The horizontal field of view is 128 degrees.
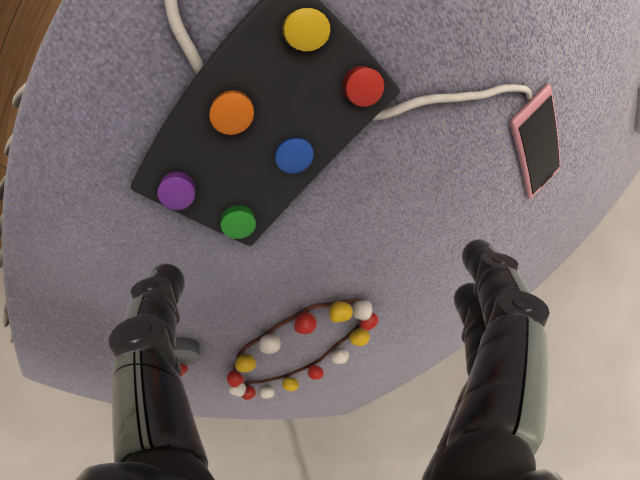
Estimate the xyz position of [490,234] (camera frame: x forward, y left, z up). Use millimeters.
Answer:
(354, -241, 8)

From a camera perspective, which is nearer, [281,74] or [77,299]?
[281,74]

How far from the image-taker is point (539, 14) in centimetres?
14.8

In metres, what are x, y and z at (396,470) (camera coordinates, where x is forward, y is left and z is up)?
(0.948, -0.340, -1.025)

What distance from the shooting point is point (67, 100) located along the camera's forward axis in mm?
116

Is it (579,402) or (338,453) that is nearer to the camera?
(579,402)

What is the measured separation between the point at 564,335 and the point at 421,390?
64.1 centimetres

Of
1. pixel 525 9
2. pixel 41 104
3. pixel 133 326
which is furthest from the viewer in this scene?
pixel 525 9

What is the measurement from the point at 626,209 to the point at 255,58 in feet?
4.54

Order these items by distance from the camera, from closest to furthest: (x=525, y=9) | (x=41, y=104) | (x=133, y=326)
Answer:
(x=133, y=326) → (x=41, y=104) → (x=525, y=9)

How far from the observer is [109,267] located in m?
0.21

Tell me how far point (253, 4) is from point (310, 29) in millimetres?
40

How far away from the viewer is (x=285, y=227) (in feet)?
0.80

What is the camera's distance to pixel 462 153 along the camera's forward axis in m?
0.24

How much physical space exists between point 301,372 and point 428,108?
0.46 m

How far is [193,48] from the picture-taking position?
0.12 meters

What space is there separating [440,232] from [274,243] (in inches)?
7.54

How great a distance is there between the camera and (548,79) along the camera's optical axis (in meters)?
0.20

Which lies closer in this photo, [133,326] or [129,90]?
[133,326]

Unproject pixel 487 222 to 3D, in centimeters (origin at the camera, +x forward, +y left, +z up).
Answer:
(33.2, -22.1, 2.3)

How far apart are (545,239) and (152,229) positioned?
2.066 feet

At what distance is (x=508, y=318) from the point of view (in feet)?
0.20

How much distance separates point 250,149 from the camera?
174 millimetres
